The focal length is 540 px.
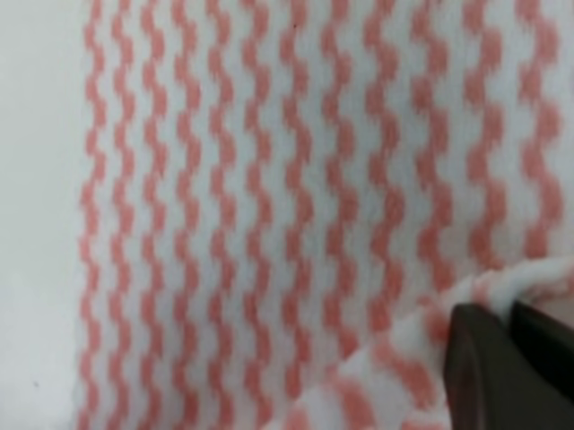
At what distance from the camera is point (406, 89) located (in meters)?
0.15

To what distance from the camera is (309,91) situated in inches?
6.45

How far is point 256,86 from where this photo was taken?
0.17 meters
